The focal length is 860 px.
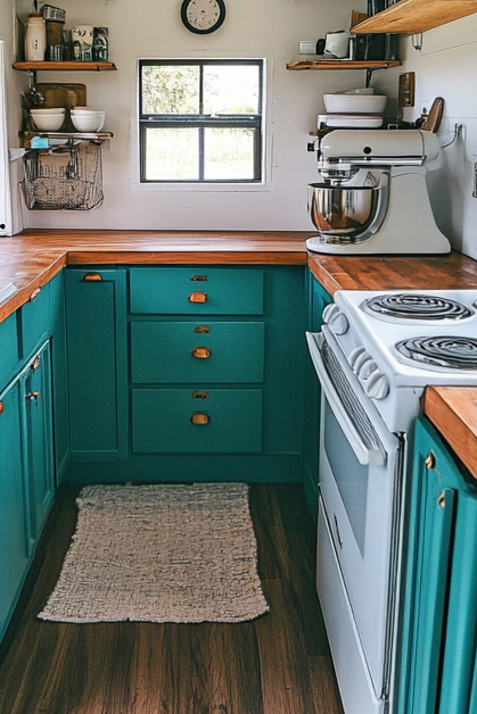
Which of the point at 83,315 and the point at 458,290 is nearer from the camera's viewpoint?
the point at 458,290

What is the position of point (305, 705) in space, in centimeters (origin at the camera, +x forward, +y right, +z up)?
(222, 17, -86)

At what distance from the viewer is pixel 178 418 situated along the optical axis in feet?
11.0

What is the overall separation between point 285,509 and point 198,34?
7.17 feet

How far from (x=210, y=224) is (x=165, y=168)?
340mm

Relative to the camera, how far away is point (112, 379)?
130 inches

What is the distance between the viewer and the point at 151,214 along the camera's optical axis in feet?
13.3

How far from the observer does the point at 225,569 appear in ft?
9.29

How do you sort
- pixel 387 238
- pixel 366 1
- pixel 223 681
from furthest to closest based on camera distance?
pixel 366 1, pixel 387 238, pixel 223 681

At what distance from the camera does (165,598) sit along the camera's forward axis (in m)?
2.66

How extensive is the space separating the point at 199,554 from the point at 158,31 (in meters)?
2.38

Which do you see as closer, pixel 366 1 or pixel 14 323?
pixel 14 323

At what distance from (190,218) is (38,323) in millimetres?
1515

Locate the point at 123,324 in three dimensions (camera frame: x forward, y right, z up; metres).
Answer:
(3.26, -0.44, 0.13)

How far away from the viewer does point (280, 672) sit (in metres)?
2.34

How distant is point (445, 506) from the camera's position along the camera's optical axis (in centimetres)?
136

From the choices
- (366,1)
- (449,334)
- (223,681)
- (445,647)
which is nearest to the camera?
(445,647)

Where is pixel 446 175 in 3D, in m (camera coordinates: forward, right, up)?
(3.18, 0.77, 0.68)

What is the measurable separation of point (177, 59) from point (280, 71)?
49cm

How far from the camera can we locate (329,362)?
2.24 meters

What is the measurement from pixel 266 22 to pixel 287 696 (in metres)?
2.91

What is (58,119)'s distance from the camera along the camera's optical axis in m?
3.78

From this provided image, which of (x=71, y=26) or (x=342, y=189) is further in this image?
(x=71, y=26)
